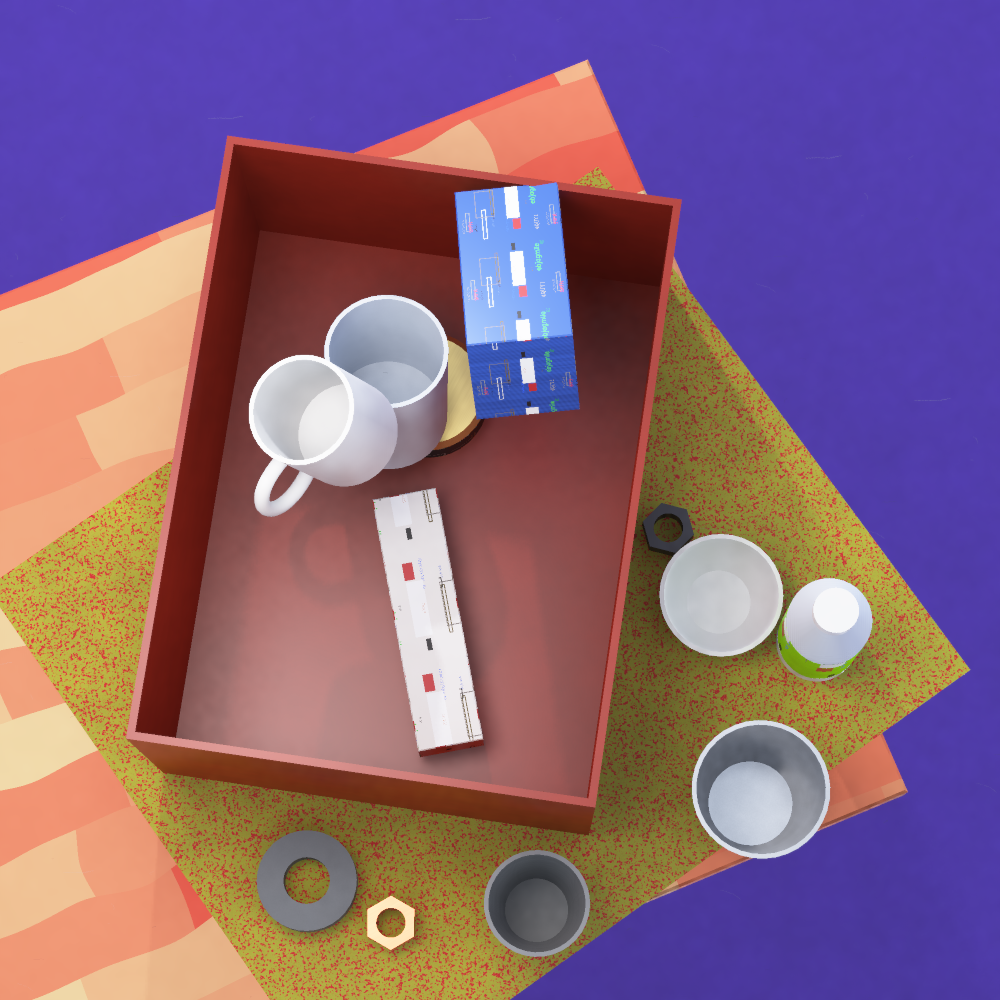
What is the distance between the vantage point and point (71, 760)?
7.582 feet

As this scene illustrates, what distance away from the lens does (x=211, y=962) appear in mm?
2285

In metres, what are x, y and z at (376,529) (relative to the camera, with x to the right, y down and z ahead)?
(-0.087, 0.021, 2.335)

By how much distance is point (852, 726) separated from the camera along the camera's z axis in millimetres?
2311

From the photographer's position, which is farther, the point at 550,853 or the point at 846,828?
the point at 846,828

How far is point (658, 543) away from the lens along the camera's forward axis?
91.25 inches

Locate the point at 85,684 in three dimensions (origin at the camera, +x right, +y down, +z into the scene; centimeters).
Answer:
(-29.1, 12.9, 232.0)

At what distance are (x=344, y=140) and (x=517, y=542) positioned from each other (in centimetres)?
107.5

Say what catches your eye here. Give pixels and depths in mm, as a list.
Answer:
- nut [379,910]: 2273 mm

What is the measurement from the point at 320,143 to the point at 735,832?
1.232 m

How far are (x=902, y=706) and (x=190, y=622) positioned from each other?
50.0 cm

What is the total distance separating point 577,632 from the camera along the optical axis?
7.615 feet

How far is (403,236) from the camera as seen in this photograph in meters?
2.332

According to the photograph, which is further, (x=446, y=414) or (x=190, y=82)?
(x=190, y=82)

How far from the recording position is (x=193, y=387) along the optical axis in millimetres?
2136

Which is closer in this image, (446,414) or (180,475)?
(180,475)

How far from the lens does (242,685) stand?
7.599ft

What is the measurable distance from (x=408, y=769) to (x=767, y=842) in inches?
10.01
